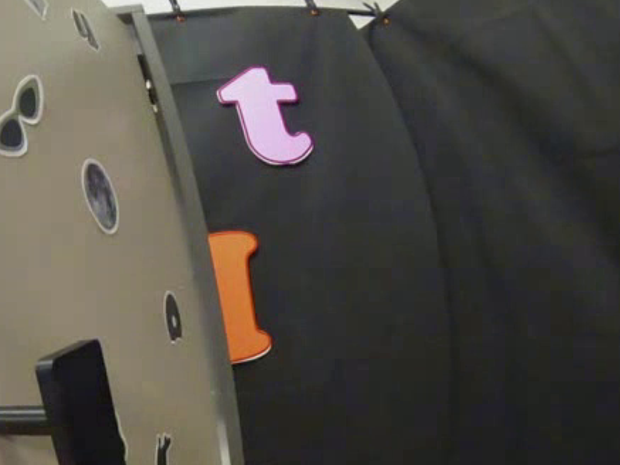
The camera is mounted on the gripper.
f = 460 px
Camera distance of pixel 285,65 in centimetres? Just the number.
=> 110.8
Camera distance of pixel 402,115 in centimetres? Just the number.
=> 118.3
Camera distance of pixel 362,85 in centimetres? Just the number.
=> 115.8
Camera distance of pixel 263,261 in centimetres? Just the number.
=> 98.1
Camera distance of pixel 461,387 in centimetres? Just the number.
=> 106.9
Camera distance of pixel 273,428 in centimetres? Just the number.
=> 92.5
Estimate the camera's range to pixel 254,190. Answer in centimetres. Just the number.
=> 100.7
